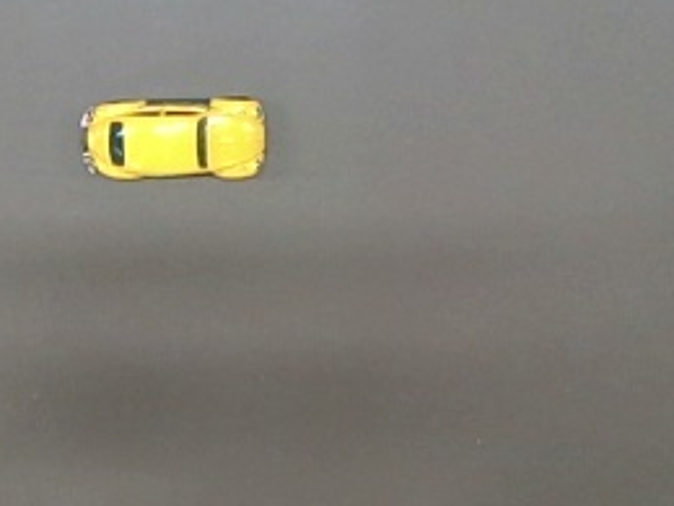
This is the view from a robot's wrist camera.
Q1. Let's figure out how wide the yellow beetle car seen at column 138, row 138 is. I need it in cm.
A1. approx. 4.4 centimeters

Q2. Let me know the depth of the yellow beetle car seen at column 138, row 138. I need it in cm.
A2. approx. 58.0 centimeters

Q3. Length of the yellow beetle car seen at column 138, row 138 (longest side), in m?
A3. approx. 0.106 meters

